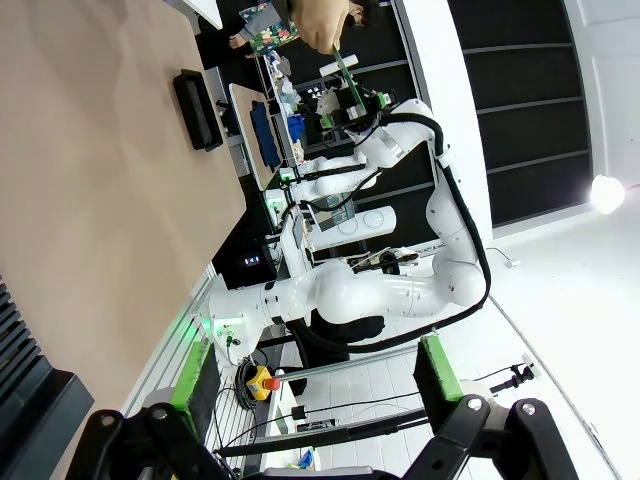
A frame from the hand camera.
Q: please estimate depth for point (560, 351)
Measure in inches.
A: 104.9 in
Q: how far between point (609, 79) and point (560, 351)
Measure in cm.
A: 401.9 cm
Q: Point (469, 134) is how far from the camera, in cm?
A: 431.7 cm
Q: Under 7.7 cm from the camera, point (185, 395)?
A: no
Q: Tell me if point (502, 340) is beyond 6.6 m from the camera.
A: no
